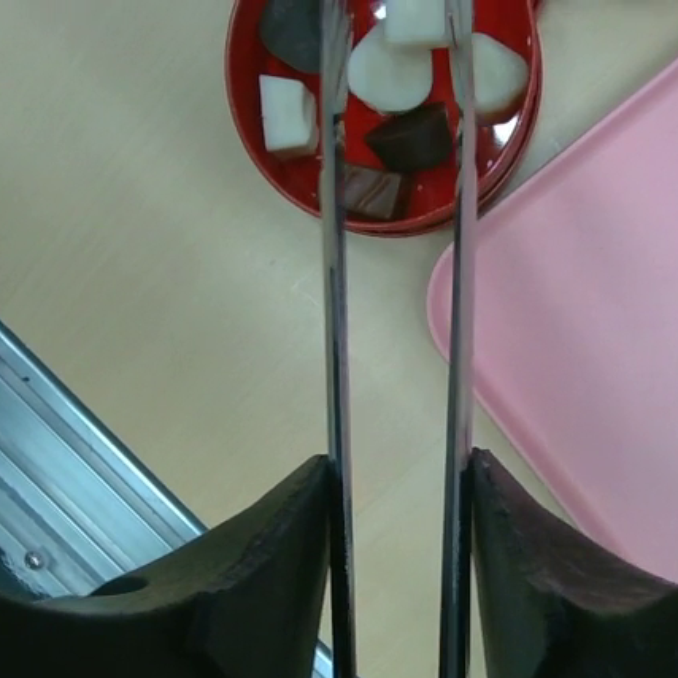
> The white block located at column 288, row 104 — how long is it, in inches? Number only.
1.1
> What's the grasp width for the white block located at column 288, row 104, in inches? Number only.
0.7
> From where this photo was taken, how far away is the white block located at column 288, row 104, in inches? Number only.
8.9
